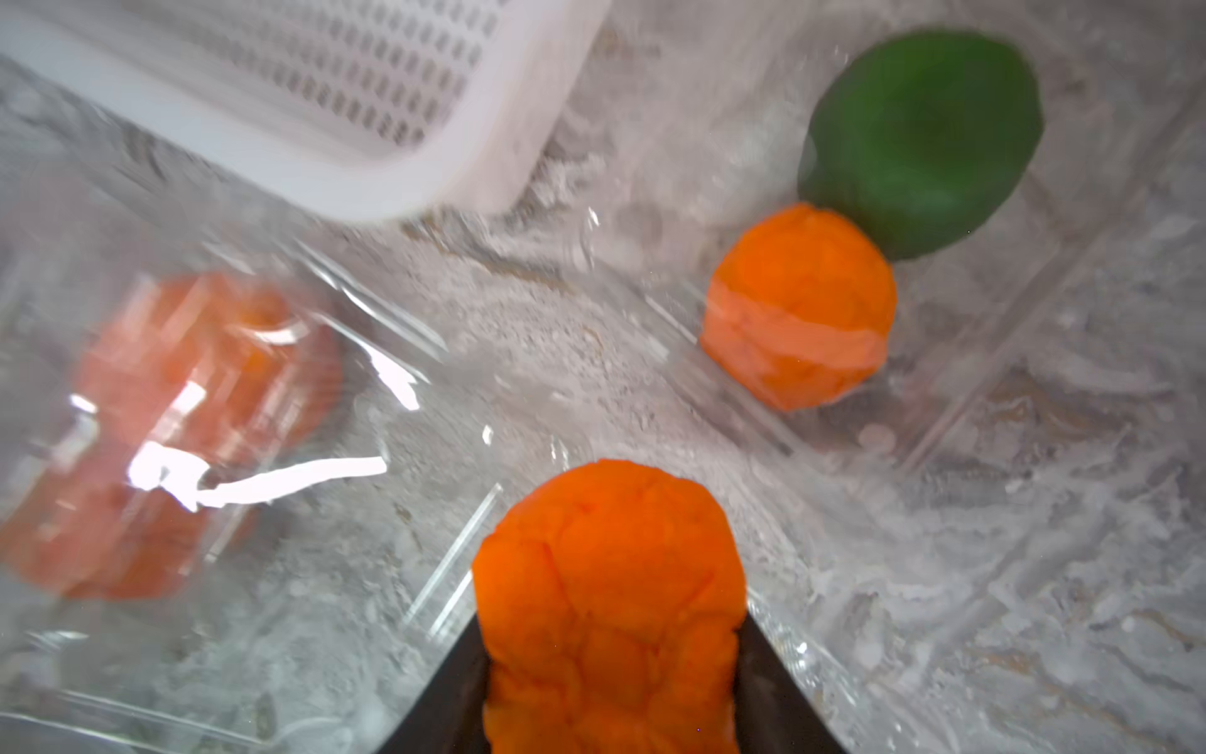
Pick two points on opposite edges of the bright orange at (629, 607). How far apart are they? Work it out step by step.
Physical size ≈ 4.5 cm
Opposite edges: (478, 607), (745, 607)
Size in the image = 745 − 478 = 267 px
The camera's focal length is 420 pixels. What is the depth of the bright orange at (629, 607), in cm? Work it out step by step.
Distance = focal length × physical size / size in the image = 420 × 4.5 / 267 = 7.1 cm
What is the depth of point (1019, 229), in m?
0.18
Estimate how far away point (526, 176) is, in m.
0.20
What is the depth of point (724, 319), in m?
0.15
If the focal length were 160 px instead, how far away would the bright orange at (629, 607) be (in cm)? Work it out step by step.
Distance = focal length × physical size / size in the image = 160 × 4.5 / 267 = 2.7 cm
